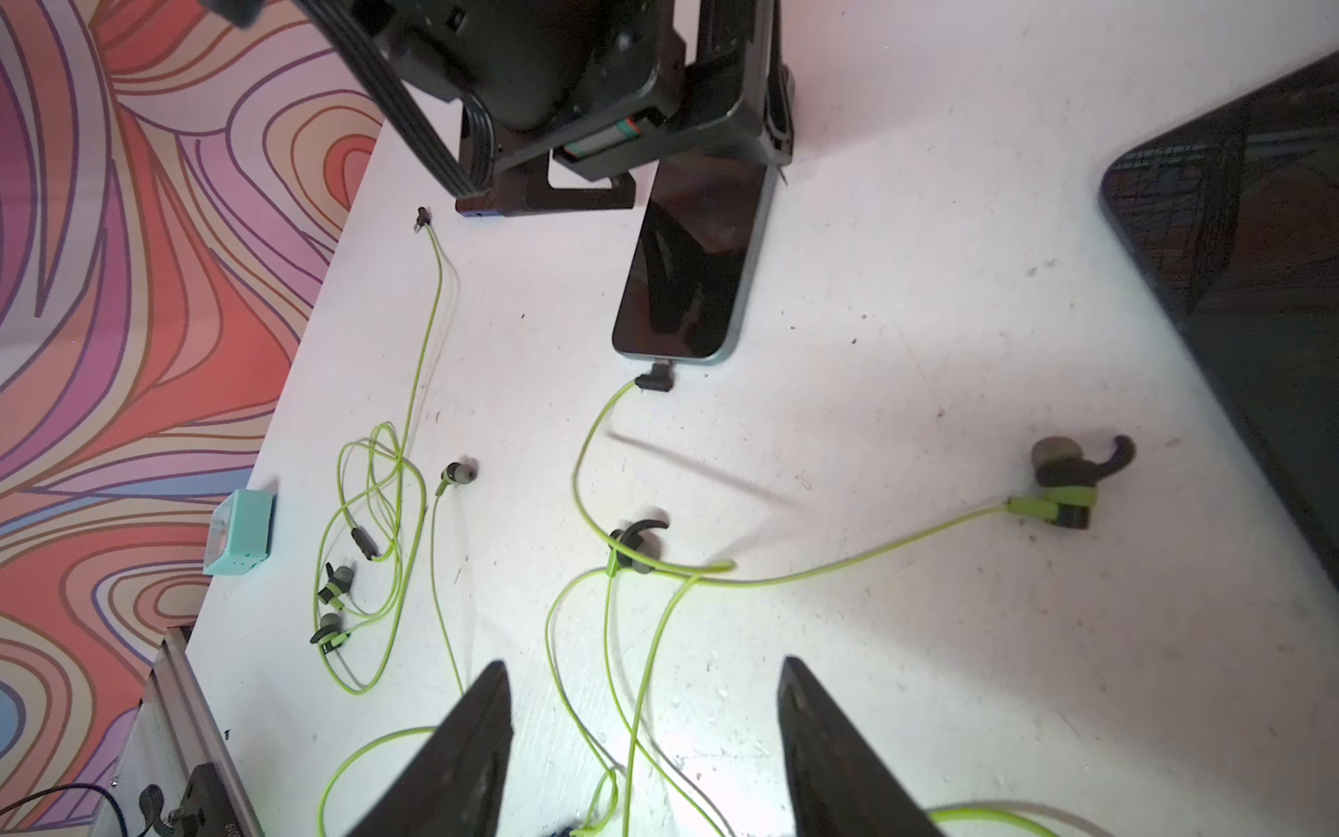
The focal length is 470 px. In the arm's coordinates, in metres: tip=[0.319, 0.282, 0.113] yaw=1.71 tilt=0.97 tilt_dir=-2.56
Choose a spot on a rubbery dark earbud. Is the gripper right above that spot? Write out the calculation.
Rubbery dark earbud: pixel (637, 539)
Spot straight below the gripper: (791, 655)
Gap right in the image ≈ -0.064 m
Gap up in the image ≈ 0.043 m
Image right, in the arm's axes = (cos(yaw), sin(yaw)) = (cos(1.71), sin(1.71)) = (-0.139, 0.990)
Image up, in the arm's axes = (-sin(yaw), cos(yaw)) = (-0.990, -0.139)
Move = gap right * image right + gap up * image up = -0.064 * (-0.139, 0.990) + 0.043 * (-0.990, -0.139) = (-0.034, -0.069) m
New position = tip + move = (0.319, 0.282) + (-0.034, -0.069) = (0.285, 0.213) m
Length of the move = sqrt((-0.034)^2 + (-0.069)^2) = 0.077 m
Lined up (within 0.02 m)? 0.077 >= 0.02, so no
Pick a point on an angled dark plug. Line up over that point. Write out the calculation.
Angled dark plug: pixel (655, 381)
Spot straight below the gripper: (791, 655)
Gap right in the image ≈ -0.054 m
Gap up in the image ≈ 0.116 m
Image right, in the arm's axes = (cos(yaw), sin(yaw)) = (cos(1.71), sin(1.71)) = (-0.139, 0.990)
Image up, in the arm's axes = (-sin(yaw), cos(yaw)) = (-0.990, -0.139)
Move = gap right * image right + gap up * image up = -0.054 * (-0.139, 0.990) + 0.116 * (-0.990, -0.139) = (-0.107, -0.070) m
New position = tip + move = (0.319, 0.282) + (-0.107, -0.070) = (0.212, 0.212) m
Length of the move = sqrt((-0.107)^2 + (-0.070)^2) = 0.128 m
Lined up before moving (within 0.02 m)? 0.128 >= 0.02, so no
